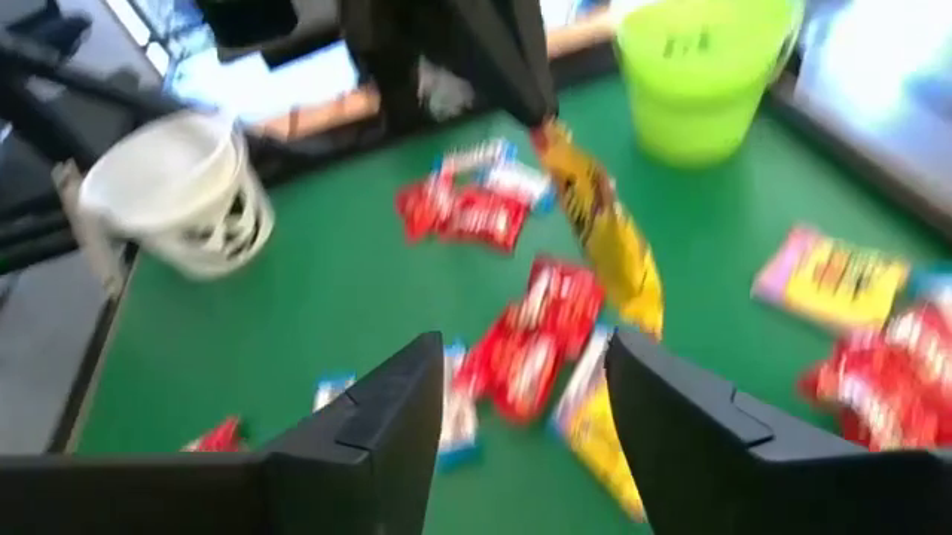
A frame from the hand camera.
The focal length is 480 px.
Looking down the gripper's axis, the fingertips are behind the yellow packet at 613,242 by 80mm.
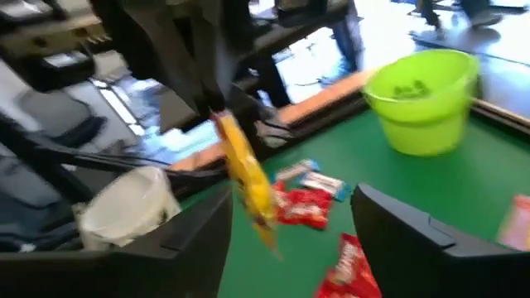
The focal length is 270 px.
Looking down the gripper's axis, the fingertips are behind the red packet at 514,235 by 141mm.
